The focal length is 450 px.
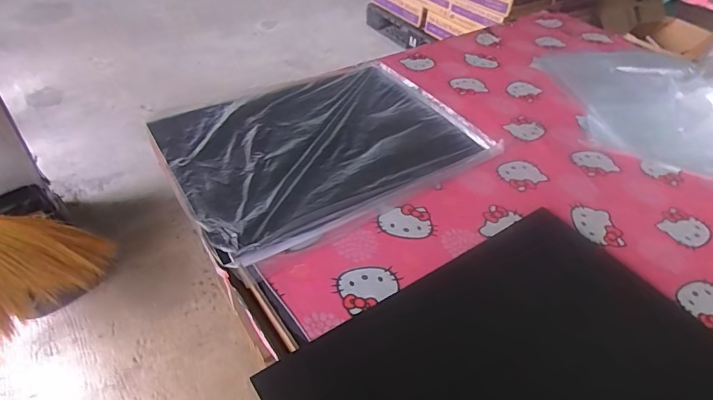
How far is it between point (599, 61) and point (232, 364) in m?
1.395

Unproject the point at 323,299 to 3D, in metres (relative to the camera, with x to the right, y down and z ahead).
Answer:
(-0.044, 0.130, 0.586)

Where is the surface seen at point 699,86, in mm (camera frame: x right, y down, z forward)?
(752, -250, 983)

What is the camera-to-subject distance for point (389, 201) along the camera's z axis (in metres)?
0.716

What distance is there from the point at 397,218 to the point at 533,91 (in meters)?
0.562

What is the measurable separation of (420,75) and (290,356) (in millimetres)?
780

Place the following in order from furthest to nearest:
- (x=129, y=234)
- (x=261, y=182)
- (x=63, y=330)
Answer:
(x=129, y=234), (x=63, y=330), (x=261, y=182)

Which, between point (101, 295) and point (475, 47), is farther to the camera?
point (101, 295)

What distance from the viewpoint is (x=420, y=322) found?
22.60 inches

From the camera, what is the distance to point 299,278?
0.609 metres

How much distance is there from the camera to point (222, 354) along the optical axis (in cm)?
149.5

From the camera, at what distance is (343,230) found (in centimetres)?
66.8

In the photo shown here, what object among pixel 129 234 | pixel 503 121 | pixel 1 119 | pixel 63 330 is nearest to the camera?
pixel 503 121

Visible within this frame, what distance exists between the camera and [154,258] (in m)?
1.775

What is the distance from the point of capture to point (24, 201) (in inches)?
60.67

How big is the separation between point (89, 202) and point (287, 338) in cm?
193.8

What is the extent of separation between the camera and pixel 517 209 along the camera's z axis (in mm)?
732

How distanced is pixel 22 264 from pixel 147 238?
48.9 cm

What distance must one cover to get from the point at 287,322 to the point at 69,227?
1.203 m

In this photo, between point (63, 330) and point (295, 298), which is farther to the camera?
point (63, 330)

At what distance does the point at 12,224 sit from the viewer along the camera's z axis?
4.257ft

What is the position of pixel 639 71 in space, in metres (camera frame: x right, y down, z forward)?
(0.682, -0.311, 1.080)
